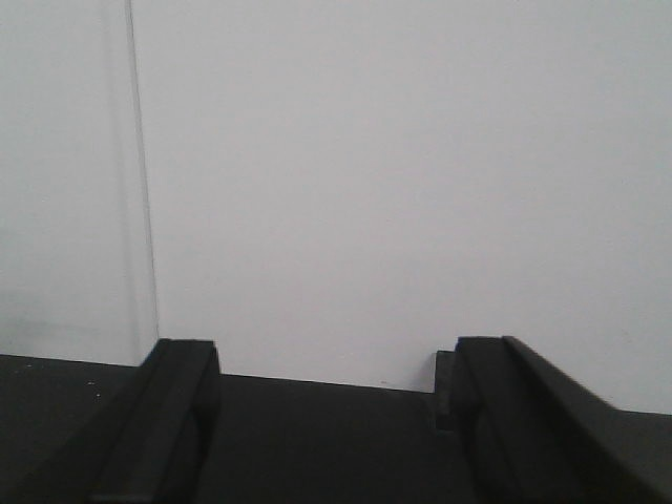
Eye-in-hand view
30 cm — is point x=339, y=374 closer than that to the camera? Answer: Nope
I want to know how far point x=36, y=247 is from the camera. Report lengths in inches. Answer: 31.6 in
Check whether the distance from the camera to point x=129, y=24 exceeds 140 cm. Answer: Nope
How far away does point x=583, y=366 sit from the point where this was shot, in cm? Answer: 70.7 cm
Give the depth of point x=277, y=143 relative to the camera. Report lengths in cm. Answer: 70.6 cm
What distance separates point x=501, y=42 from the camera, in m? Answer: 0.634 m
